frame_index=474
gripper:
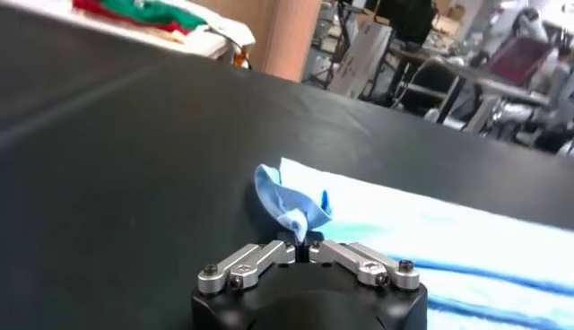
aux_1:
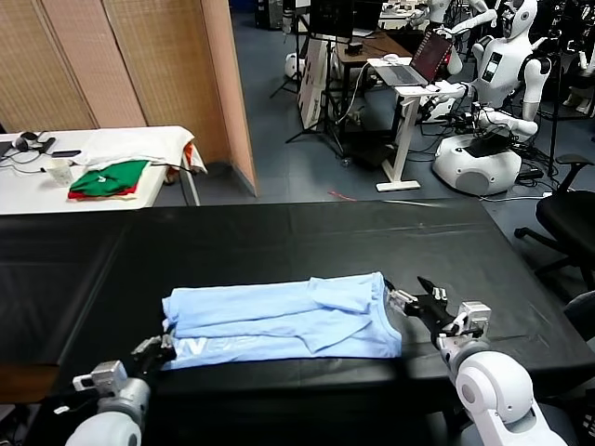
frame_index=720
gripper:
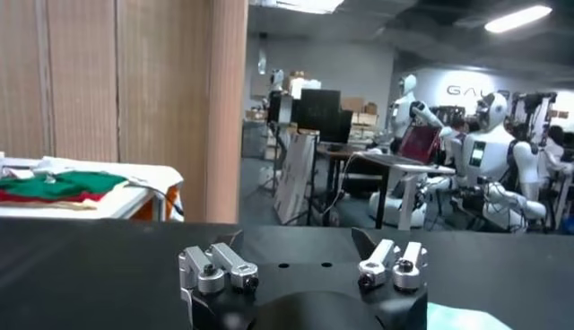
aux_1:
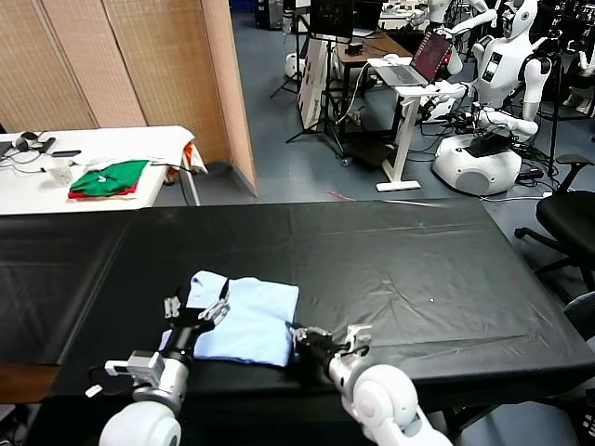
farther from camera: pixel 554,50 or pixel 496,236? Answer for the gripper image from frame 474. pixel 554,50
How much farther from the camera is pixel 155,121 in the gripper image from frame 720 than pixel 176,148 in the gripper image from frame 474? 139.1 centimetres
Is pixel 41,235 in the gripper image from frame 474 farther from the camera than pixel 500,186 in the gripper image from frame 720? no
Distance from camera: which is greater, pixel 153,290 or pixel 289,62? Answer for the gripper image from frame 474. pixel 289,62
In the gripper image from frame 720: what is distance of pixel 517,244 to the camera around 64.6 centimetres
